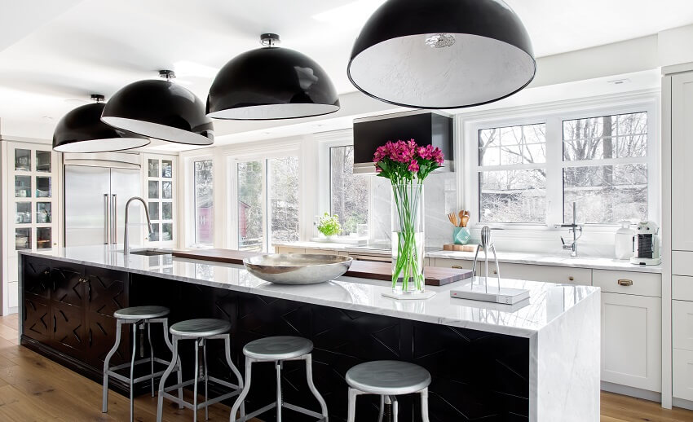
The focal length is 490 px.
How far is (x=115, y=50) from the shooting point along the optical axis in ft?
10.9

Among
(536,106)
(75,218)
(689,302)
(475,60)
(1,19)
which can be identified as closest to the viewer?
(475,60)

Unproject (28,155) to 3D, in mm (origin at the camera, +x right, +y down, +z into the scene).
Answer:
(-3831, -674, 5863)

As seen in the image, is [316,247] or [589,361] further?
[316,247]

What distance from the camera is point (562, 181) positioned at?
13.6 ft

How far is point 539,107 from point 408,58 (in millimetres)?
2780

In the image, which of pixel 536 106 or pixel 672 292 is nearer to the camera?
pixel 672 292

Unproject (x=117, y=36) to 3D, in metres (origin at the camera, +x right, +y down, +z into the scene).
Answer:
(-1.43, -1.10, 3.05)

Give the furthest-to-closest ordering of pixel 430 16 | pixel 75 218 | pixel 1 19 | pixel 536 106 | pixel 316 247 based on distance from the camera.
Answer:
pixel 75 218
pixel 316 247
pixel 536 106
pixel 1 19
pixel 430 16

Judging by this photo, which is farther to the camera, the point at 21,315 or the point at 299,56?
the point at 21,315

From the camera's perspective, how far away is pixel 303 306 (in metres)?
2.60

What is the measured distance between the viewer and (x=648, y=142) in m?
3.72

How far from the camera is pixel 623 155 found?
12.6ft

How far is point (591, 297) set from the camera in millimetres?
2072

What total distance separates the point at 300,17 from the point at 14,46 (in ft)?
6.53

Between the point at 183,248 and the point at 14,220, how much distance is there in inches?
86.0

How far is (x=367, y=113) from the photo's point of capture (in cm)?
459

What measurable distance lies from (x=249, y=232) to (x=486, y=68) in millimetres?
5209

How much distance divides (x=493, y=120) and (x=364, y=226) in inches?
71.1

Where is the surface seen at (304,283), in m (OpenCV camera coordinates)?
(-0.20, 0.35, 2.32)

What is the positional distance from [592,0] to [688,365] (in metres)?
2.23

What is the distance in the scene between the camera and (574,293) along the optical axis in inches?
81.3

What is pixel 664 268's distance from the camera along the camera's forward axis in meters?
3.04
